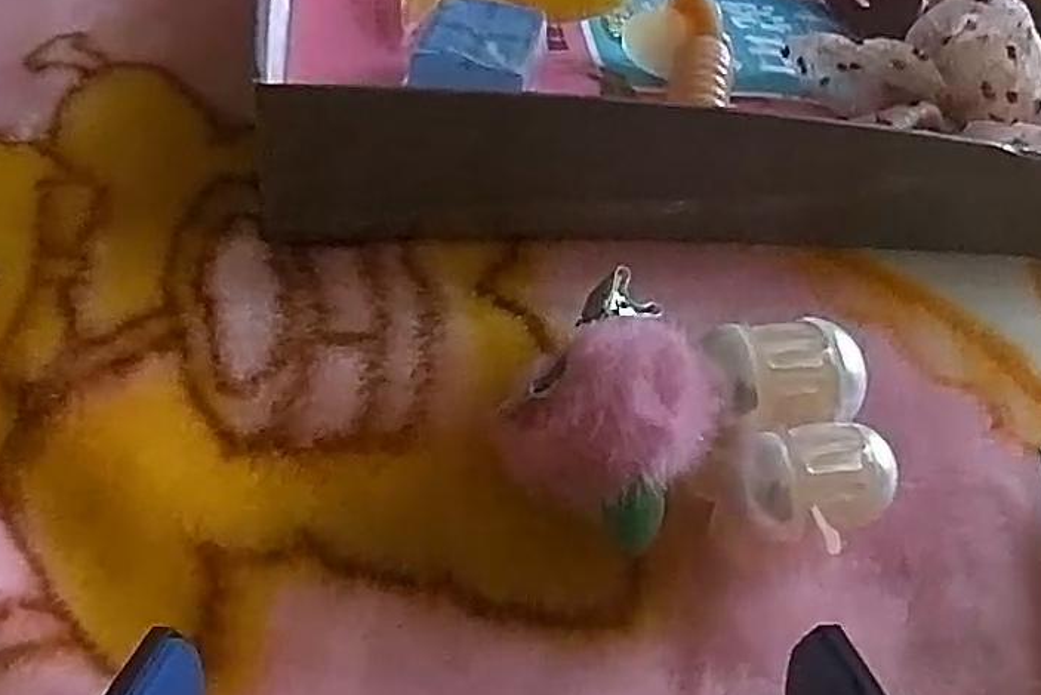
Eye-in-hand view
### What distance is the pink pompom at (x=618, y=414) from the camera at? In mm, please. Roughly is fine.
142 millimeters

### In this image, is the pink pompom at (x=618, y=414) narrower than 20 millimeters? Answer yes or no.
no

